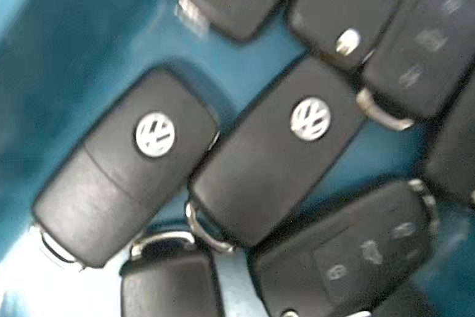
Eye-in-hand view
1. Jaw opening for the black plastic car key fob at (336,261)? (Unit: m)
0.032 metres
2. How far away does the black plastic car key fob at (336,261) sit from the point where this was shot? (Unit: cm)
13.2 centimetres
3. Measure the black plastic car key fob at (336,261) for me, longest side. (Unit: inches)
2.6 inches
